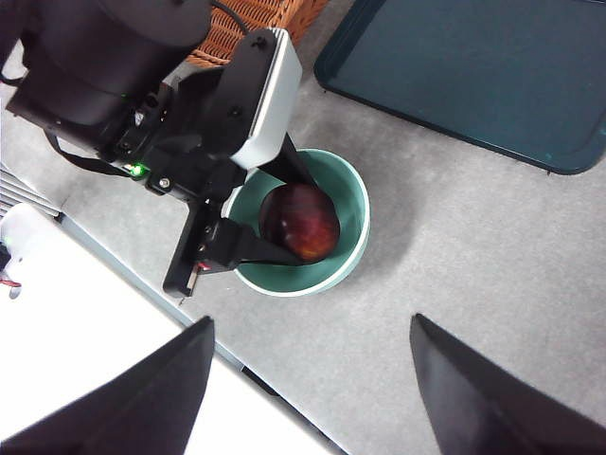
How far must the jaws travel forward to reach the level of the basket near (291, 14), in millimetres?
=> 335
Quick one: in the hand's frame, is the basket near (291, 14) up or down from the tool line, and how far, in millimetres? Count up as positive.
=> 111
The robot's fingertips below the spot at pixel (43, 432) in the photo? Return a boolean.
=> false
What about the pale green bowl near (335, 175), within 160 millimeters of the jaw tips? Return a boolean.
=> false
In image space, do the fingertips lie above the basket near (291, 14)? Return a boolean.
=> false
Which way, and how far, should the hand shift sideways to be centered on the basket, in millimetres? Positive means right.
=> -18
